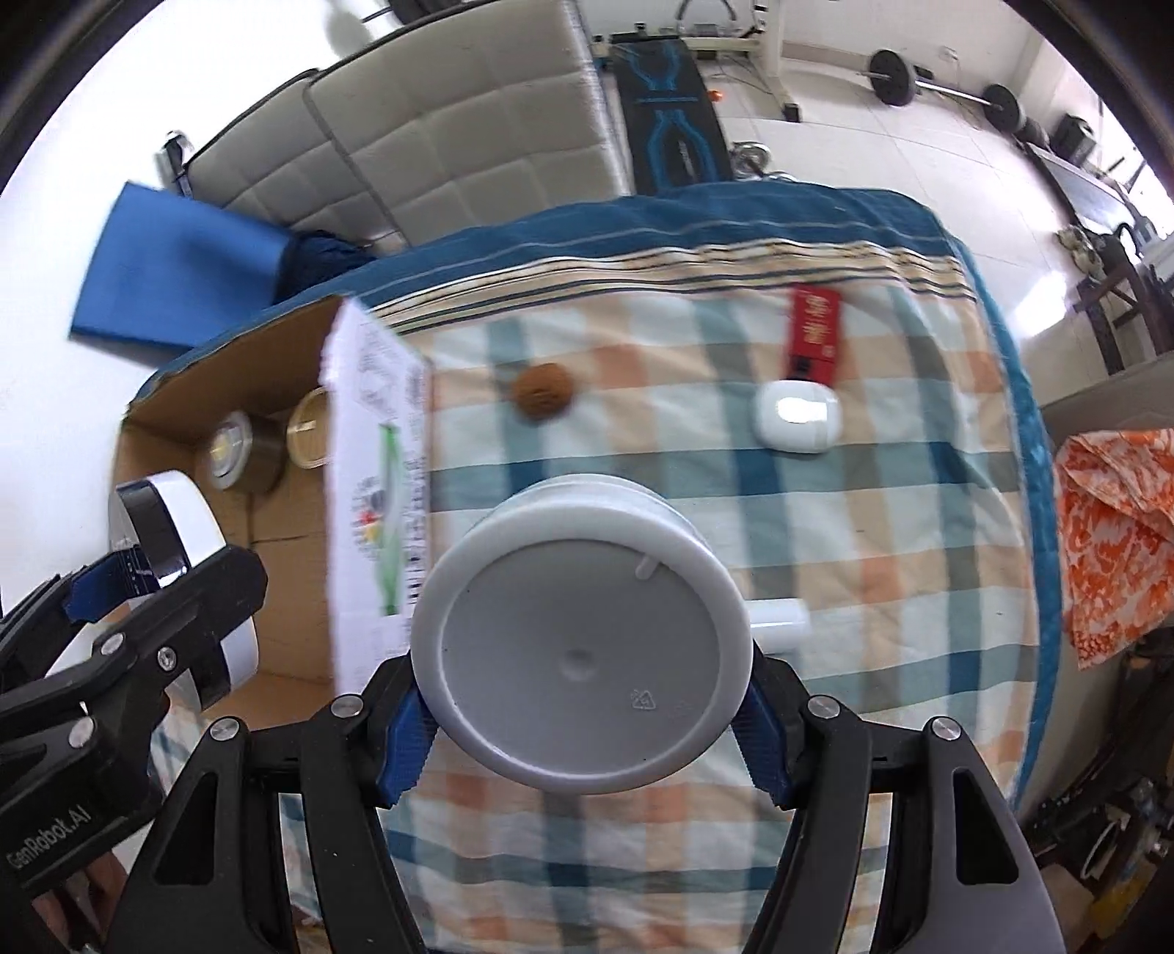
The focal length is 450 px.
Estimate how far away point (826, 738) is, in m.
0.064
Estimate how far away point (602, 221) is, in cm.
29.1
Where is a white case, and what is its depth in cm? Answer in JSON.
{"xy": [797, 417], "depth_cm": 24.4}
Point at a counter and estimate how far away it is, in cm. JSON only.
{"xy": [918, 514], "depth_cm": 23.4}
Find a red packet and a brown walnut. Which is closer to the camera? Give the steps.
Red packet: pixel (815, 323), depth: about 25.1 cm
Brown walnut: pixel (544, 391), depth: about 27.6 cm
Compare the depths: 25.1 < 27.6
Closer to the camera: red packet
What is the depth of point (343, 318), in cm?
20.7
